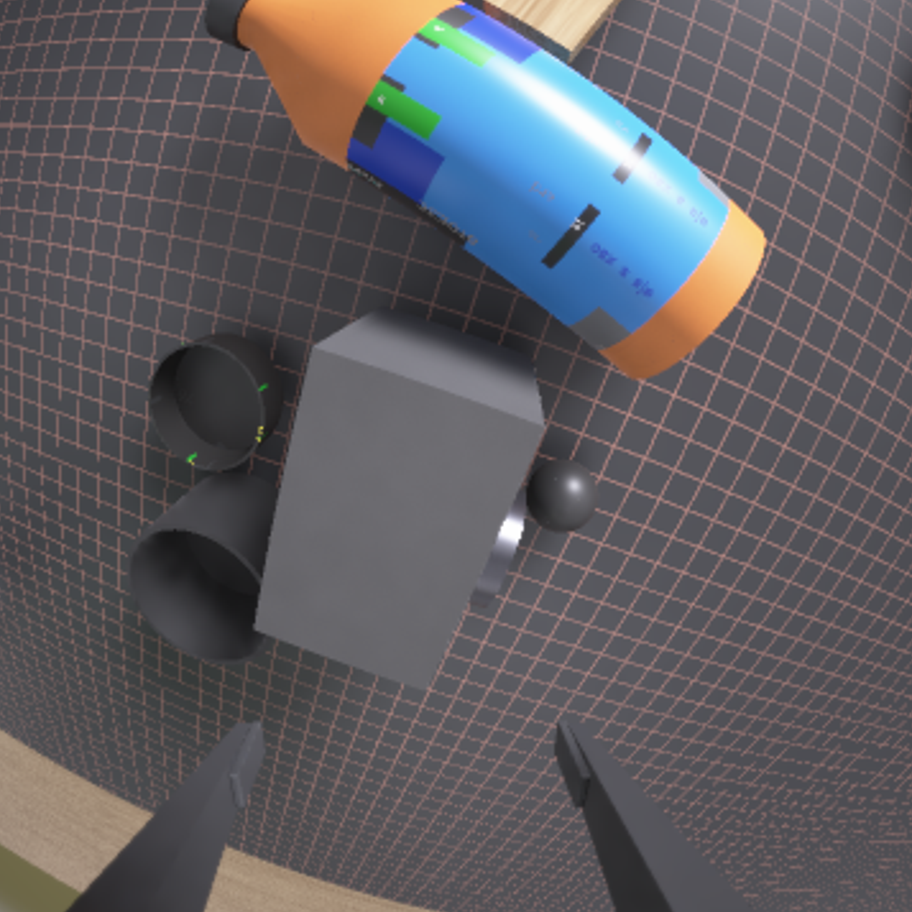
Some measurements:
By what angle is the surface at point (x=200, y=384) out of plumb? approximately 90 deg
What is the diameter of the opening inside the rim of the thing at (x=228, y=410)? approximately 53 millimetres
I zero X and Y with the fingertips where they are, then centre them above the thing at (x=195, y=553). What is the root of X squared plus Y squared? approximately 118 millimetres
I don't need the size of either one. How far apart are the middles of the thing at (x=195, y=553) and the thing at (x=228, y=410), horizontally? approximately 74 millimetres
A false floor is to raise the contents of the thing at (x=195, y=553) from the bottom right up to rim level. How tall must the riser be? approximately 50 millimetres
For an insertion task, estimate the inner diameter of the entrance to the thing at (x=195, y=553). approximately 68 millimetres
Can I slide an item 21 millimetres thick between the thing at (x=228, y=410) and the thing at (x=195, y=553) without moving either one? no
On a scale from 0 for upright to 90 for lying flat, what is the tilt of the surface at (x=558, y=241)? approximately 63 deg
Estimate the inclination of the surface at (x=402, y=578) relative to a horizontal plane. approximately 0 deg
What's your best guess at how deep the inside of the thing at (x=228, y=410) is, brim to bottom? approximately 19 millimetres
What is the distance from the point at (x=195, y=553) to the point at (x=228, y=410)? approximately 84 millimetres
